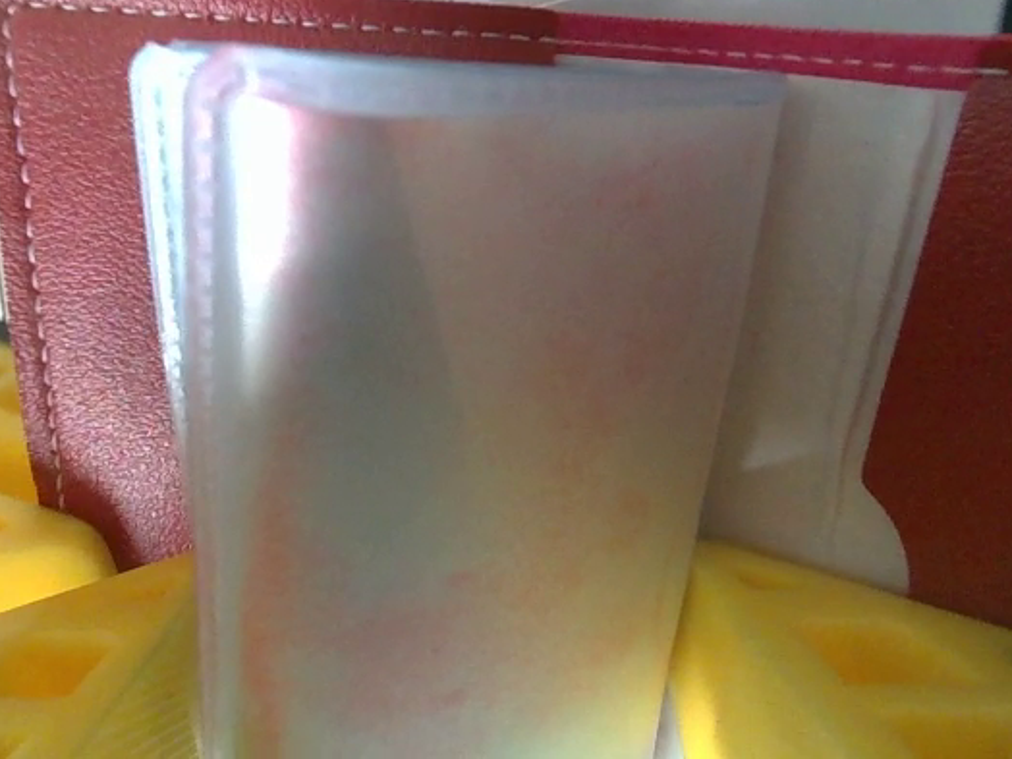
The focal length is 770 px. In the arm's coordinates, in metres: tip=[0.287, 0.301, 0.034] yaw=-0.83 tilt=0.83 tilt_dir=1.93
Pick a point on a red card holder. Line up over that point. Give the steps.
Red card holder: at (958, 460)
Where the gripper would land: (561, 524)
Error right in the image ≈ 0.046 m
Error up in the image ≈ 0.022 m
Image right, in the arm's axes = (cos(yaw), sin(yaw)) = (cos(-0.83), sin(-0.83)) = (0.675, -0.738)
Image up, in the arm's axes = (-sin(yaw), cos(yaw)) = (0.738, 0.675)
Move = error right * image right + error up * image up = 0.046 * (0.675, -0.738) + 0.022 * (0.738, 0.675) = (0.047, -0.019) m
Goal = tip + move = (0.287, 0.301) + (0.047, -0.019) = (0.334, 0.282) m
Length of the move = sqrt(0.047^2 + (-0.019)^2) = 0.051 m
Lined up before the move (within 0.02 m)? 0.051 >= 0.02, so no
